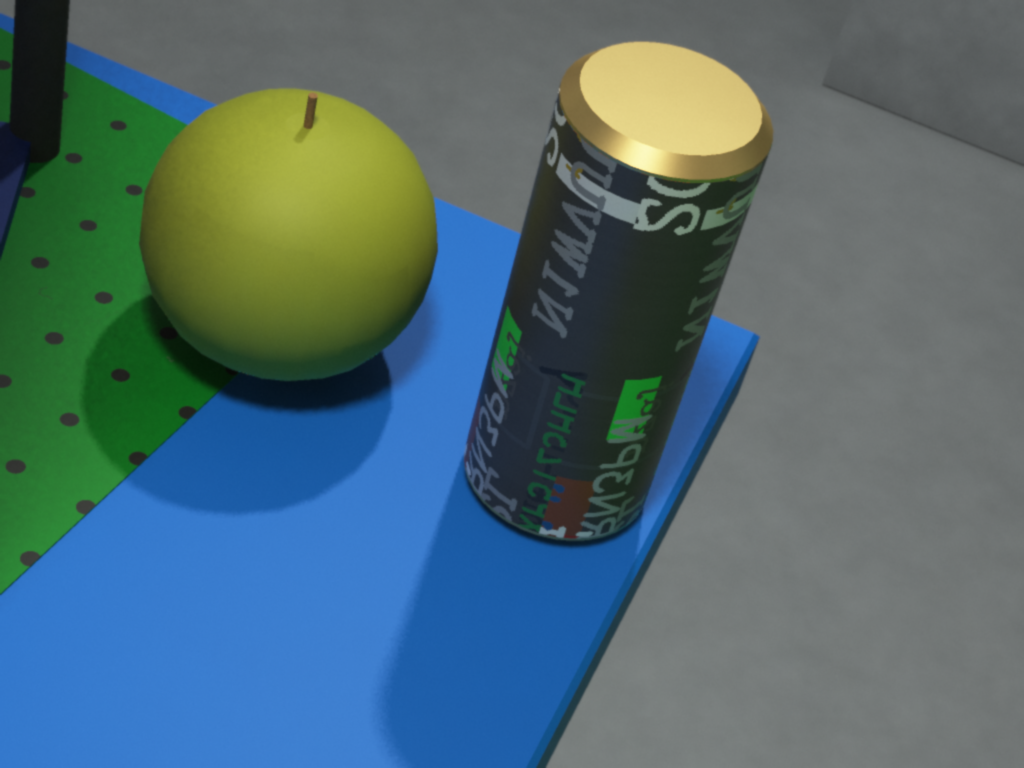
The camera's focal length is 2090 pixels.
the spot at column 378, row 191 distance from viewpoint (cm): 55.5
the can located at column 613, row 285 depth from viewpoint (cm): 50.7
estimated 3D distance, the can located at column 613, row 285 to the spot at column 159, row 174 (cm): 13.7
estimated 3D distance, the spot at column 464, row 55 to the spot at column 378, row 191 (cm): 179.1
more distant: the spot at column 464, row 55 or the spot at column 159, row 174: spot at column 464, row 55
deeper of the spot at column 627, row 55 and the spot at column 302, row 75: spot at column 302, row 75
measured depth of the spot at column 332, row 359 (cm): 56.7
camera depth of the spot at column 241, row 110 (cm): 56.3
